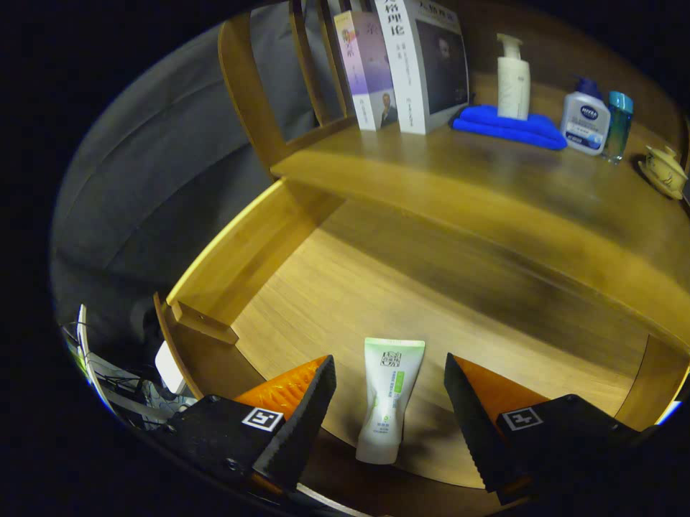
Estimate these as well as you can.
The range from the camera to the folded blue cloth located at <507, 128> is 18 centimeters.
The countertop located at <505, 194> is at a depth of 13 centimeters.
The Euclidean distance from the countertop located at <505, 194> to point <328, 181> measures 15 centimeters.
